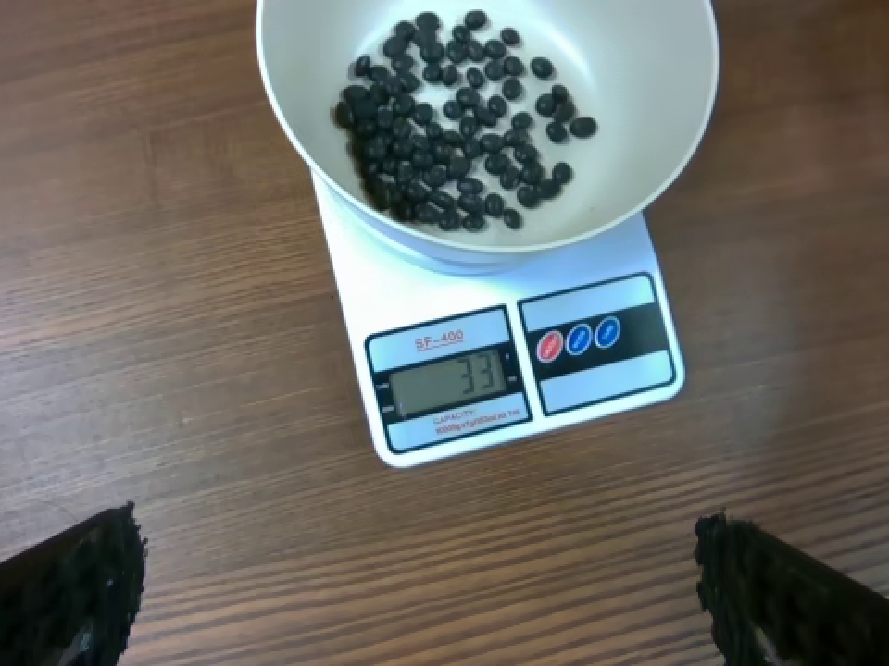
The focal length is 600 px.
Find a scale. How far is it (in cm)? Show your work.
Pixel: (526, 350)
Edge pixels: (347, 326), (654, 254)
Size in pixels = sqrt((654 - 347)^2 + (326 - 254)^2) = 315 px
Actual size: about 15.0 cm
Depth = focal length * actual size / size in pixels = 600 * 15.0 / 315 = 28.6 cm
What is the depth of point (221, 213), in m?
0.30
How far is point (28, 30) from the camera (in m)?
0.31
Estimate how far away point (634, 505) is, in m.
0.29
